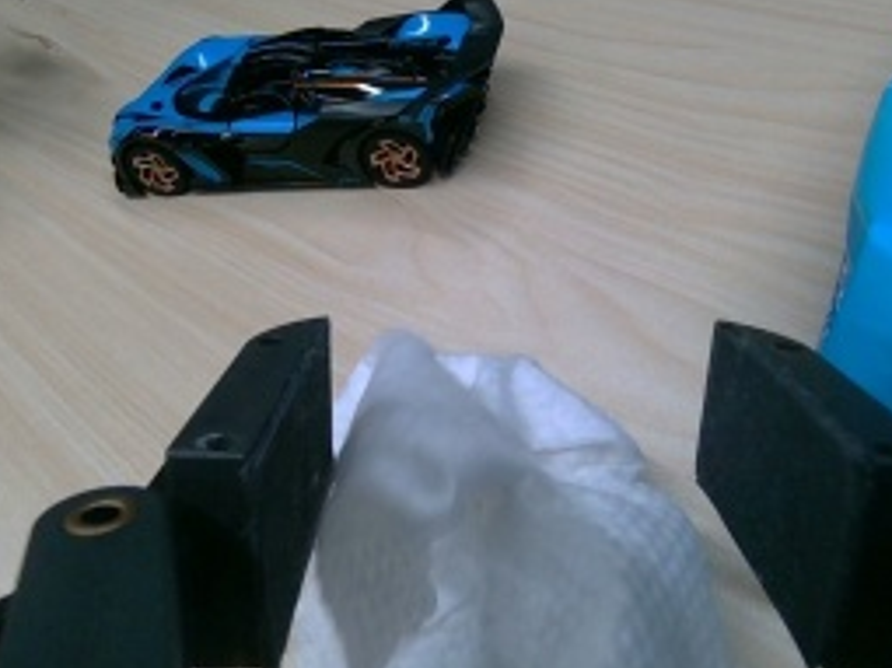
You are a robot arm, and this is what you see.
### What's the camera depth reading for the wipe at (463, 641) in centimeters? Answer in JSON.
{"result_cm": 9.3}

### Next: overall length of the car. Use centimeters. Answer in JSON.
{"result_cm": 13.2}

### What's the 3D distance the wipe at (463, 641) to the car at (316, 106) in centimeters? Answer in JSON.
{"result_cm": 19.0}

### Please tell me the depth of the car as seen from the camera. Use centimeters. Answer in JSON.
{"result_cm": 24.3}

